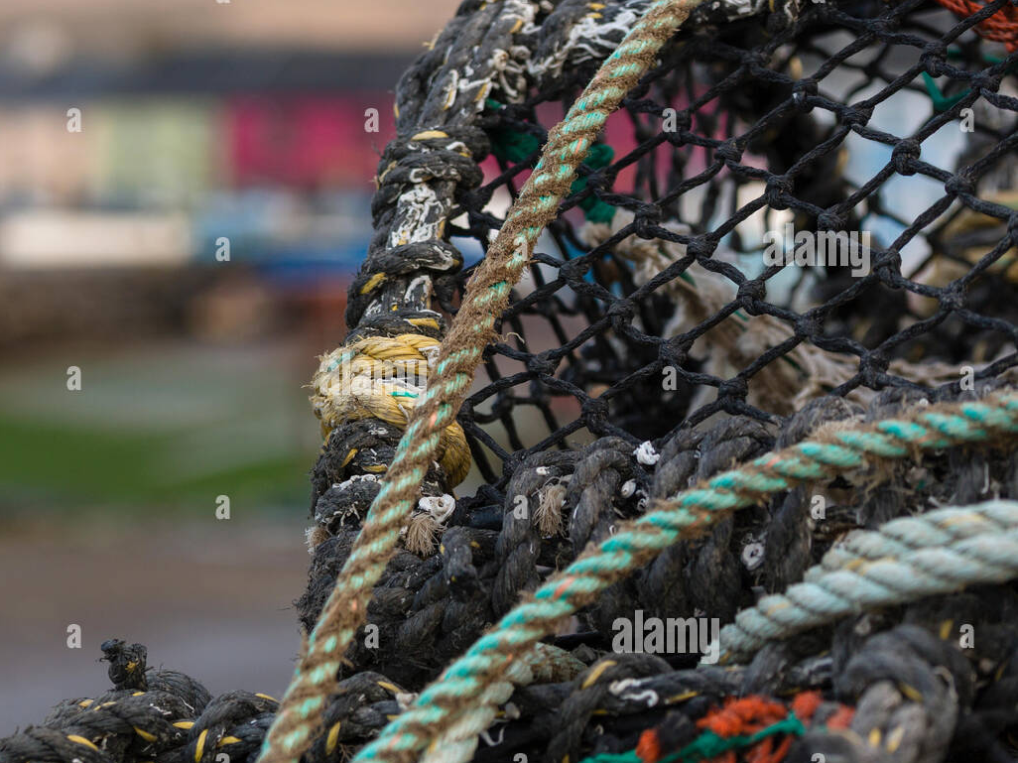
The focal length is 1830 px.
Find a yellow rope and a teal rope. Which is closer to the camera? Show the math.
Yellow rope: pixel (384, 390), depth ≈ 52.0 cm
Teal rope: pixel (681, 759), depth ≈ 43.7 cm
Depths: 43.7 < 52.0
Closer to the camera: teal rope
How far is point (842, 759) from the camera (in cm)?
39.1
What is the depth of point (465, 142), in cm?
55.0
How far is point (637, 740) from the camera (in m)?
0.444
